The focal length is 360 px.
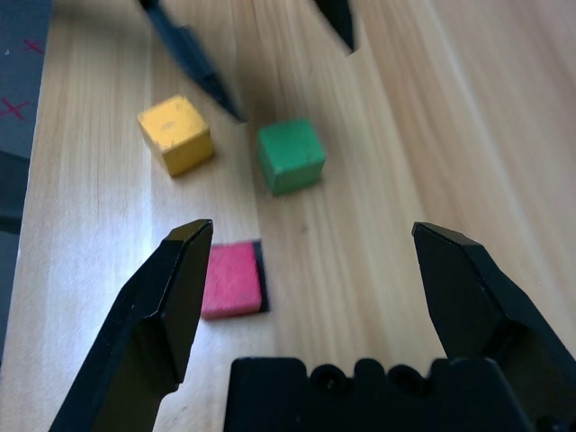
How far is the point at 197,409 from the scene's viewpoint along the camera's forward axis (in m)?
0.226

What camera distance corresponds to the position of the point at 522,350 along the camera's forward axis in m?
0.077

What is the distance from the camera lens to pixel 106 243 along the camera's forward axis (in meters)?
0.264

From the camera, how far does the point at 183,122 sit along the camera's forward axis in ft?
0.887

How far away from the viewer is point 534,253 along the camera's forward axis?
296 millimetres

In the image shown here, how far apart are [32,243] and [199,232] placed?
0.707 ft

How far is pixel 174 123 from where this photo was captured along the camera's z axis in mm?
269

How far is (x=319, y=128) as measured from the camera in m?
0.327

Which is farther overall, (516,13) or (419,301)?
(516,13)

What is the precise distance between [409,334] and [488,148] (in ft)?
0.647

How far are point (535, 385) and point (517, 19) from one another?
18.93 inches

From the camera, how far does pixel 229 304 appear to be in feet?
0.715

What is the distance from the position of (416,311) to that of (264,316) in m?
0.115

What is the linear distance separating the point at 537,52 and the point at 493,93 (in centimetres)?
9.1

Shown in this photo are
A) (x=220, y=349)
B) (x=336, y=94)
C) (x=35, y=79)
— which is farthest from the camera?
(x=35, y=79)

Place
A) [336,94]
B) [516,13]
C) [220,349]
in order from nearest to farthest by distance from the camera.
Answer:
[220,349]
[336,94]
[516,13]

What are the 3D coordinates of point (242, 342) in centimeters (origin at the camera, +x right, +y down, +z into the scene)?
(-2.8, 8.8, 24.7)

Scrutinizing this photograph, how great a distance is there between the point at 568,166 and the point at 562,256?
9.6 centimetres

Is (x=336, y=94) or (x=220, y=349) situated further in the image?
(x=336, y=94)

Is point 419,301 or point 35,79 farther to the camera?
point 35,79

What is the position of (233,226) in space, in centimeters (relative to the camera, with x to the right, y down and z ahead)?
(-3.9, 0.9, 28.1)

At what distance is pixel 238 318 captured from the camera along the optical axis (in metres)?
0.253

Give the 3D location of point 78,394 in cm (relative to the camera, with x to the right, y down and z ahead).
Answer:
(-3.6, 3.2, 6.2)
